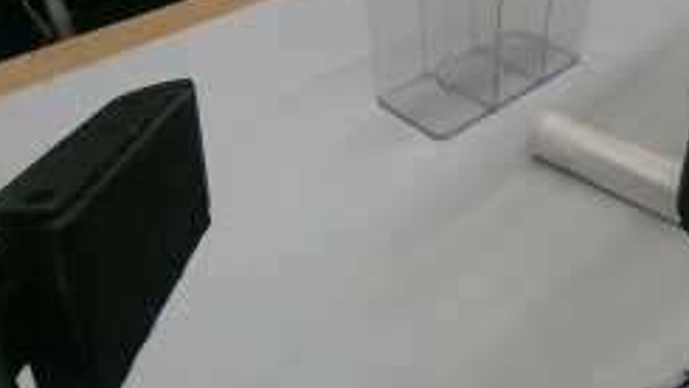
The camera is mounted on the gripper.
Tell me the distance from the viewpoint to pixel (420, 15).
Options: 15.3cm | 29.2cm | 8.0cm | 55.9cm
29.2cm
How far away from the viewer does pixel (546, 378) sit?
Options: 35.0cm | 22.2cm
22.2cm
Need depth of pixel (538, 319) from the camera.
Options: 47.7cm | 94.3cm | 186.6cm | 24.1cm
24.1cm
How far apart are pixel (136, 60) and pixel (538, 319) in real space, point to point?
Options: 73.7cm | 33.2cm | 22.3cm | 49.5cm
33.2cm
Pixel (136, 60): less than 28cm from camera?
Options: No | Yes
No
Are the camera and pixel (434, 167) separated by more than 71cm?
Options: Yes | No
No
